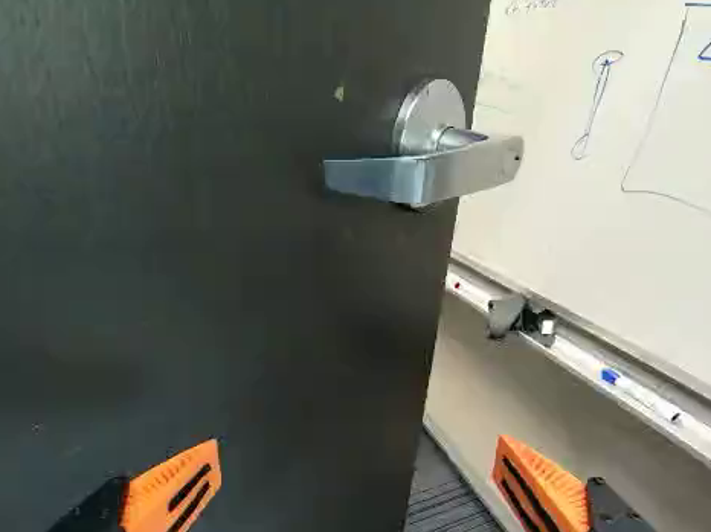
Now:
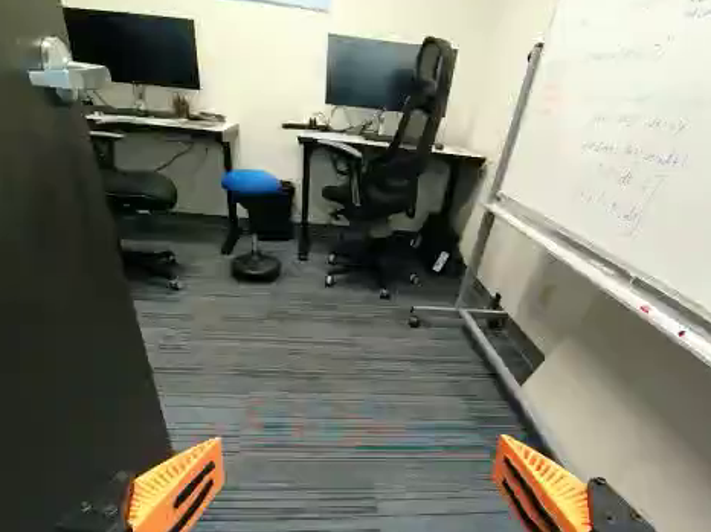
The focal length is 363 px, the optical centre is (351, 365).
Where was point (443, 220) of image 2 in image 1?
hidden
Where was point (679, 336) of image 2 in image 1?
[455, 288]
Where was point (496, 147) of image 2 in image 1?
hidden
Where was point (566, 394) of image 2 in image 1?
hidden
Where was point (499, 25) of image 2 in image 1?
hidden
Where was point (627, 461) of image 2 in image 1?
[469, 405]
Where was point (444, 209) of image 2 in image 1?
hidden
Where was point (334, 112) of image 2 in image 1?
hidden
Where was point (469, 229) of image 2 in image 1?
hidden
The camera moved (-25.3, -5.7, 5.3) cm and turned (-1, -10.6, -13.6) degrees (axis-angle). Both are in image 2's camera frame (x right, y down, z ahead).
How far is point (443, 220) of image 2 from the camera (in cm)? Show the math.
Same point in image 1: hidden, so can't triangulate
Depth by eye ≈ 280.8 cm
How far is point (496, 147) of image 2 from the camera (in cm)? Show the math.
Same point in image 1: hidden, so can't triangulate
Depth by eye ≈ 226.0 cm
